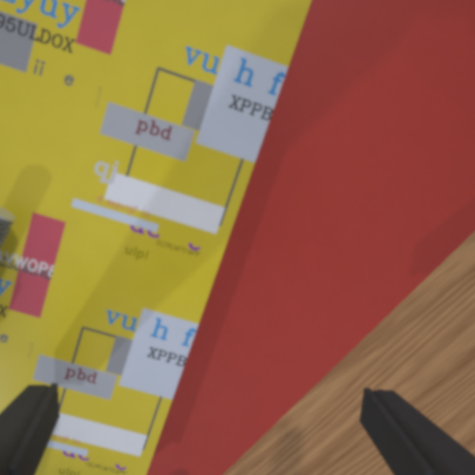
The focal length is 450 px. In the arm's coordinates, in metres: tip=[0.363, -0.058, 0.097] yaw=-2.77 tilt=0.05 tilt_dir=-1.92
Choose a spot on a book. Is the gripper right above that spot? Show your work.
Book: pixel (88, 181)
Spot straight below the gripper: (198, 340)
Error right in the image ≈ -0.033 m
Error up in the image ≈ 0.058 m
Image right, in the arm's axes = (cos(yaw), sin(yaw)) = (cos(-2.77), sin(-2.77)) = (-0.932, -0.363)
Image up, in the arm's axes = (-sin(yaw), cos(yaw)) = (0.363, -0.932)
Move = error right * image right + error up * image up = -0.033 * (-0.932, -0.363) + 0.058 * (0.363, -0.932) = (0.052, -0.042) m
Target = tip + move = (0.363, -0.058) + (0.052, -0.042) = (0.415, -0.100) m
Distance to move = sqrt(0.052^2 + (-0.042)^2) = 0.067 m
Lined up (within 0.02 m)? 0.067 >= 0.02, so no
